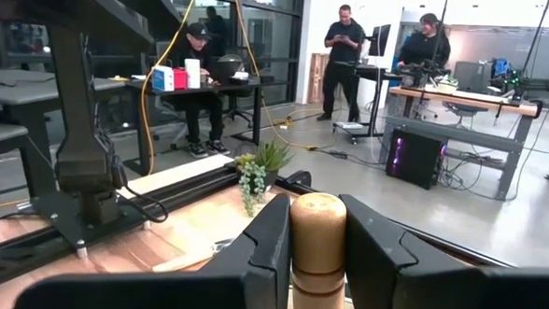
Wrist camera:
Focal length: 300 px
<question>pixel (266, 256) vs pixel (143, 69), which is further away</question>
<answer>Pixel (143, 69).</answer>
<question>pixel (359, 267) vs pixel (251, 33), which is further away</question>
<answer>Pixel (251, 33).</answer>
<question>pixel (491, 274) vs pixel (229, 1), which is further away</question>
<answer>Pixel (229, 1).</answer>
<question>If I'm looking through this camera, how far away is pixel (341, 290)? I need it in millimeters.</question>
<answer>About 92 mm.</answer>
